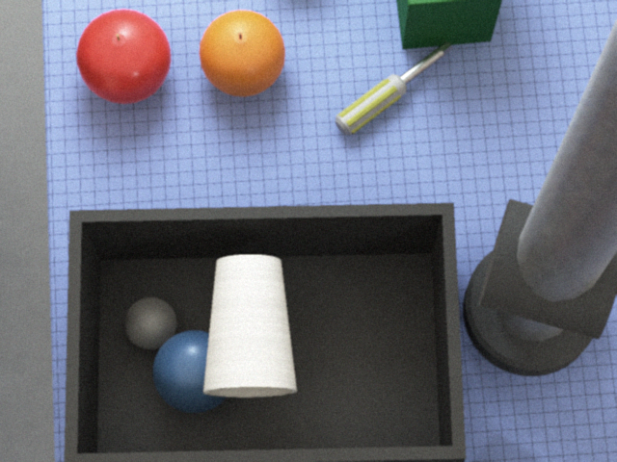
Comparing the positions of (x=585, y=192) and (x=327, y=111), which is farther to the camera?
(x=327, y=111)

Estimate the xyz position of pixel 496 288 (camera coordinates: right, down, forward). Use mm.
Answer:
(139, 42, 1194)

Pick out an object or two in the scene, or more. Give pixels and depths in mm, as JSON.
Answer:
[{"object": "ball", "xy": [150, 322], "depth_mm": 1315}, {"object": "screwdriver", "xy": [384, 94], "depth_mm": 1393}]

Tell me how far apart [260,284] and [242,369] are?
6.9 centimetres

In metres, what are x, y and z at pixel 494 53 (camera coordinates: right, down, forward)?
(0.163, -0.157, 1.427)

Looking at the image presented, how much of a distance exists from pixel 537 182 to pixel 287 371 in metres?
0.300

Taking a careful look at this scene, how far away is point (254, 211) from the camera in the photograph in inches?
49.70

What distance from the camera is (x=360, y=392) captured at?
1.342m

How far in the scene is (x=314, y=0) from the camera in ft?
4.727

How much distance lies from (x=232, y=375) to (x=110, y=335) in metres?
0.167

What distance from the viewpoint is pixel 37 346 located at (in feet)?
7.139

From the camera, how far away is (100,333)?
1.356 m

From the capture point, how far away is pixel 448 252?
1253 mm

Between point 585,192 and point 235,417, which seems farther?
point 235,417

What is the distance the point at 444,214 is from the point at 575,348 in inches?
6.52

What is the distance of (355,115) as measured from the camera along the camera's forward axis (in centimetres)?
138.9

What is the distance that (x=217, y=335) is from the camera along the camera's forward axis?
124.9 centimetres
